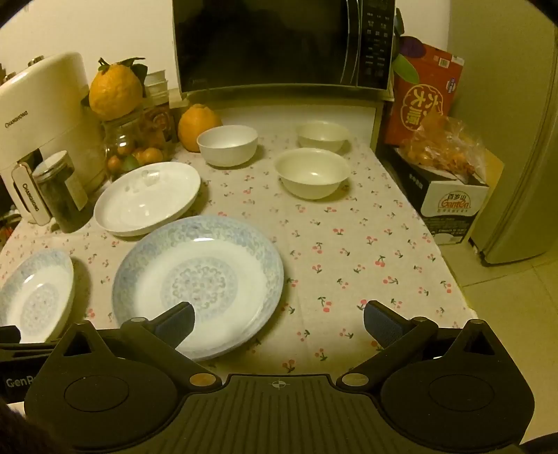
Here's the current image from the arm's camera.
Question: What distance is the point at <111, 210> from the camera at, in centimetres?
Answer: approx. 34.3 cm

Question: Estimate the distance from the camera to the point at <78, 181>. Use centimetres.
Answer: approx. 31.4 cm

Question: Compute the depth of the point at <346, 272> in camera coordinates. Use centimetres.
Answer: approx. 27.4 cm

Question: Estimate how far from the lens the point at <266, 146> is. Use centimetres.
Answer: approx. 50.1 cm

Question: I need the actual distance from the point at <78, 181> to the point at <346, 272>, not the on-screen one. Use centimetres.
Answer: approx. 41.4 cm

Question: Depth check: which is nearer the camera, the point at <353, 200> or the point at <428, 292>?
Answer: the point at <428, 292>

